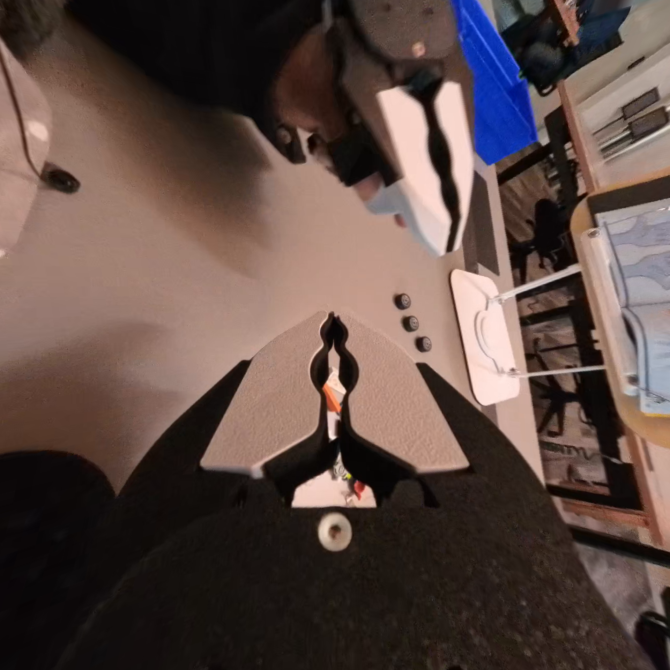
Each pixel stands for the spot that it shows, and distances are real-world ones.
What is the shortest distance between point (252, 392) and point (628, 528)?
4.428 m

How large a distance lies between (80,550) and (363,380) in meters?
0.177

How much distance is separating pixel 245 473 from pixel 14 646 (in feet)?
0.569

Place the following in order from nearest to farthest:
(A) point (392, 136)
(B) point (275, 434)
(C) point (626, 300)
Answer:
(B) point (275, 434) → (A) point (392, 136) → (C) point (626, 300)

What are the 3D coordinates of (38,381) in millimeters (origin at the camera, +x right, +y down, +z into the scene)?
(-169, 27, 161)

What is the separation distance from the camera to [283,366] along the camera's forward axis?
3.66 inches

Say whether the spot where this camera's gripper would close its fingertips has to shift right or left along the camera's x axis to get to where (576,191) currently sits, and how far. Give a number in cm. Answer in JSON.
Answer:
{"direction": "right", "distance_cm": 139.0}

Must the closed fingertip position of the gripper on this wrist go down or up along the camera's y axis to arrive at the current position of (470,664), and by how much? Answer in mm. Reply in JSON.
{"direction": "down", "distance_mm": 52}

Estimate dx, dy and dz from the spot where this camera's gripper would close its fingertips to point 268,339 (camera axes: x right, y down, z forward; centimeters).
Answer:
(-6.0, 1.3, 10.6)

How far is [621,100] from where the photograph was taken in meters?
3.589

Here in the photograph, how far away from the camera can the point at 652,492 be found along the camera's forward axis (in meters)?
1.116

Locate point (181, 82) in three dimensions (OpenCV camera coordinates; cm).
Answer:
(-12.8, -21.1, 23.5)

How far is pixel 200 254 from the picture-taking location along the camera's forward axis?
23.1 centimetres

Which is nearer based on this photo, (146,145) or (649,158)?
(146,145)

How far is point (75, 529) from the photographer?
0.144 m

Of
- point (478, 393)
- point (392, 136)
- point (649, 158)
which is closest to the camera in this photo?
point (392, 136)

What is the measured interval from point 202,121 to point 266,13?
0.128 m

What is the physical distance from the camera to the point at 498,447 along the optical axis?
6.8cm

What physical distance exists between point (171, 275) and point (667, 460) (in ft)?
7.326

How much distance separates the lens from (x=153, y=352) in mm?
197

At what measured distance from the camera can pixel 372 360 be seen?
9.6cm

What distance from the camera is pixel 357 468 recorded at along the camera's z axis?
0.240 ft

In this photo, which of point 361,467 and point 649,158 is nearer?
point 361,467

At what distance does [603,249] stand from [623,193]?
9.1cm

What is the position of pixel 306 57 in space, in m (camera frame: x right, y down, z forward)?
(-0.016, -0.161, 0.163)

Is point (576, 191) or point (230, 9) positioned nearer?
point (230, 9)

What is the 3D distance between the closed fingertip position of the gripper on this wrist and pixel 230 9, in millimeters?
200
